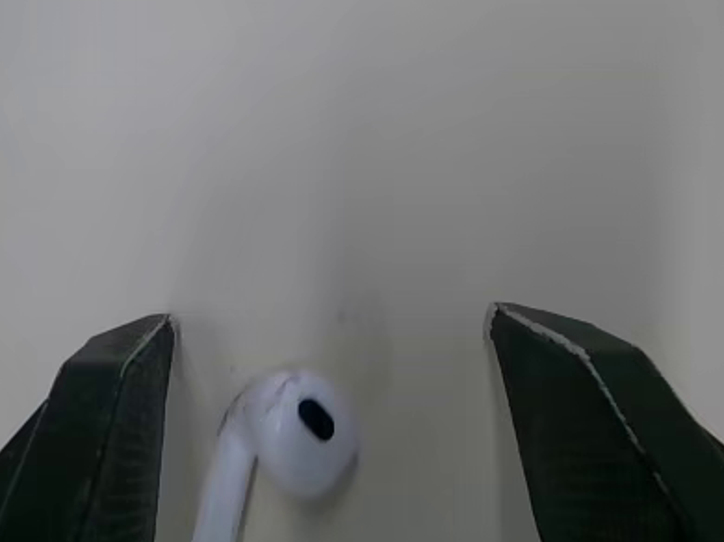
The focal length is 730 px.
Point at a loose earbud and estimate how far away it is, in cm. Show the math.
Pixel: (281, 453)
Edge pixels: (200, 499), (343, 399)
Span in pixels = sqrt((343 - 200)^2 + (499 - 399)^2) = 174 px
Physical span ≈ 2.4 cm
Distance from the camera = focal length * physical span / span in pixels = 730 * 2.4 / 174 = 10.1 cm
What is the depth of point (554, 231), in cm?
10.2
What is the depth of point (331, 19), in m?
0.104
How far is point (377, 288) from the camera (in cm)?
10.3
